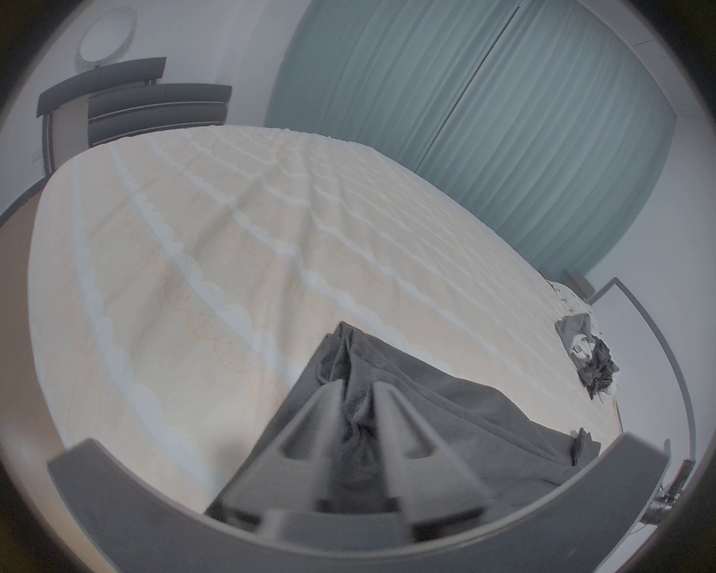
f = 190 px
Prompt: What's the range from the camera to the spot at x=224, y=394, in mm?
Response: 83 millimetres

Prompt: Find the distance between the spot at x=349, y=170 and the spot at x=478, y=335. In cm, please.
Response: 45.7 centimetres

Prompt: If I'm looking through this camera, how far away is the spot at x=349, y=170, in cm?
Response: 44.6 centimetres

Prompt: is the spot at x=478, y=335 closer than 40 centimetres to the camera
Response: Yep

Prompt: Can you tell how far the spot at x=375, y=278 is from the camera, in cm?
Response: 20.0 centimetres

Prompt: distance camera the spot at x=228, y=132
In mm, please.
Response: 339 millimetres

